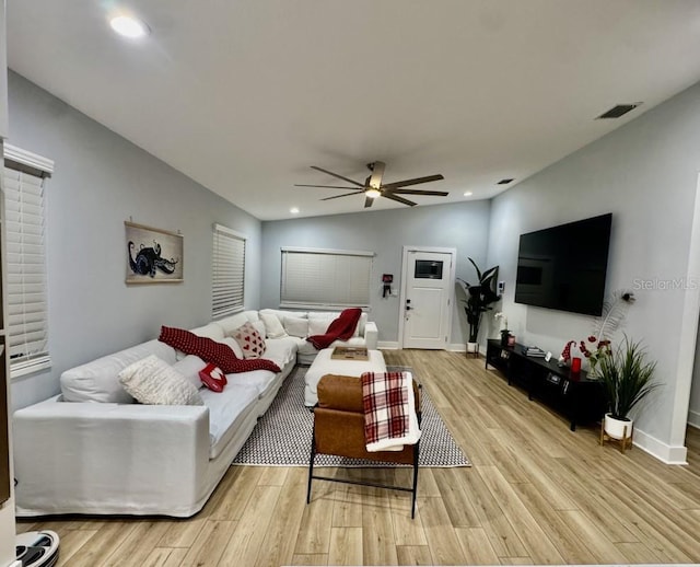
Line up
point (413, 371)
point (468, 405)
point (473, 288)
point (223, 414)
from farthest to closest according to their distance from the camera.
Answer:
point (473, 288), point (413, 371), point (468, 405), point (223, 414)

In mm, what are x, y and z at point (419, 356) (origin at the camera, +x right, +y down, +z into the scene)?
(1241, 1299, 5609)

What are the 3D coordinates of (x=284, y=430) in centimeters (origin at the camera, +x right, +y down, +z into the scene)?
(-58, 132, 281)

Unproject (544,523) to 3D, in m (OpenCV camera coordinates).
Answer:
(1.13, 1.40, 1.83)

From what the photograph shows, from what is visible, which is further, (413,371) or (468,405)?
(413,371)

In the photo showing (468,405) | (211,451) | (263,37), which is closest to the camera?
(263,37)

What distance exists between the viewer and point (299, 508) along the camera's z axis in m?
1.89

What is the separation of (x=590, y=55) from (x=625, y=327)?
2374 millimetres

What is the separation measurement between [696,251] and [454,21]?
2.54 meters

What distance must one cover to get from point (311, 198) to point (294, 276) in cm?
188

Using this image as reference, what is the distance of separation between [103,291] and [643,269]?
4445 millimetres

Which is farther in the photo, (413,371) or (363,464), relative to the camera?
(413,371)

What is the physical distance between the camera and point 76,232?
210cm

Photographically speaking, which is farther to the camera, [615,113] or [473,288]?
[473,288]

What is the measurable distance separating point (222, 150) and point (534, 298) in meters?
4.09

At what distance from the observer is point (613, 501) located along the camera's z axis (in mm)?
2029

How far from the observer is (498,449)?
2.62 m

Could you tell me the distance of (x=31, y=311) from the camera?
6.00 ft

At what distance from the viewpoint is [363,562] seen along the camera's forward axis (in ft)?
5.07

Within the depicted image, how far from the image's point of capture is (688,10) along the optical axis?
1608 mm

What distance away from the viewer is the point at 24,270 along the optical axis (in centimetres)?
178

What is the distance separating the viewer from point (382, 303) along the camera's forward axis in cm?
606

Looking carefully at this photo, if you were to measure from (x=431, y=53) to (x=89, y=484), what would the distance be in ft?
9.85
